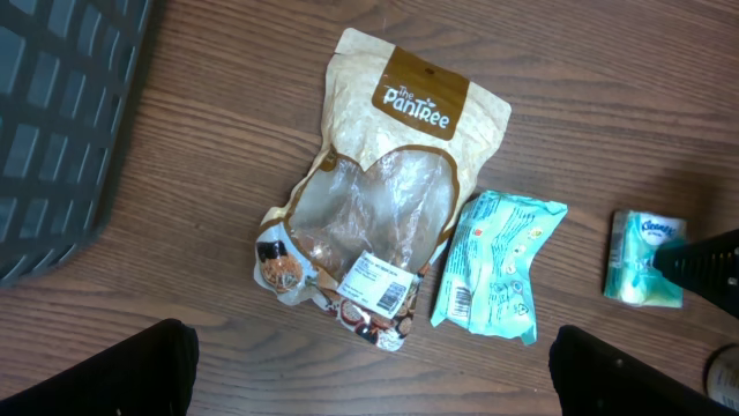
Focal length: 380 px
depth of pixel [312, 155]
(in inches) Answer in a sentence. In camera coordinates, pixel [312, 155] has a depth of 12.1 in.
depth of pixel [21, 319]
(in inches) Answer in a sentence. In camera coordinates, pixel [21, 319] has a depth of 11.3 in.
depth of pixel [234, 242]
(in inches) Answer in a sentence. In camera coordinates, pixel [234, 242] has a depth of 11.9 in.
